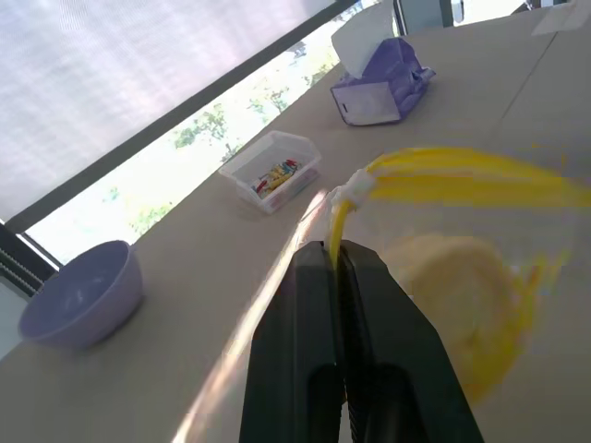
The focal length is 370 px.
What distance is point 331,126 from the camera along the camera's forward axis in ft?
1.83

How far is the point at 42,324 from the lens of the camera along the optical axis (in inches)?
15.61

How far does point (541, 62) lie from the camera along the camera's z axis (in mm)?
445

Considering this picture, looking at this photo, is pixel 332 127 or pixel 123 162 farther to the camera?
pixel 123 162

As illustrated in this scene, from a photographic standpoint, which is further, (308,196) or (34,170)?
(34,170)

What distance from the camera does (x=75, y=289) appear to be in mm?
438

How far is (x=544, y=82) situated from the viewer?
40.9cm

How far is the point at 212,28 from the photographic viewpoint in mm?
759

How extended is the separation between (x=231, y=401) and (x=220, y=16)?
76.2cm

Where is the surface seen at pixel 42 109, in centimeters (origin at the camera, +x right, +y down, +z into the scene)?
(-43.4, -20.3, 62.4)

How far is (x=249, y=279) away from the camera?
374 mm

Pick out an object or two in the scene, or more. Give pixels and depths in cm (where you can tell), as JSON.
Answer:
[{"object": "snack", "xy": [461, 294]}, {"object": "purple tissue box", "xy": [379, 88], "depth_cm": 45.5}]

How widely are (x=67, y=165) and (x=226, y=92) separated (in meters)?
0.36

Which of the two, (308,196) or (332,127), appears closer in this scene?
(308,196)

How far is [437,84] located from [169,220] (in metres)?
0.44

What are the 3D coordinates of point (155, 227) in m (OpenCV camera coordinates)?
(-0.214, 0.002, 0.564)

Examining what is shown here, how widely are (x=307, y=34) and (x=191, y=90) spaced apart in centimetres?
33.5

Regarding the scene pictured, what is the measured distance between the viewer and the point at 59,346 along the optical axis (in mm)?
367
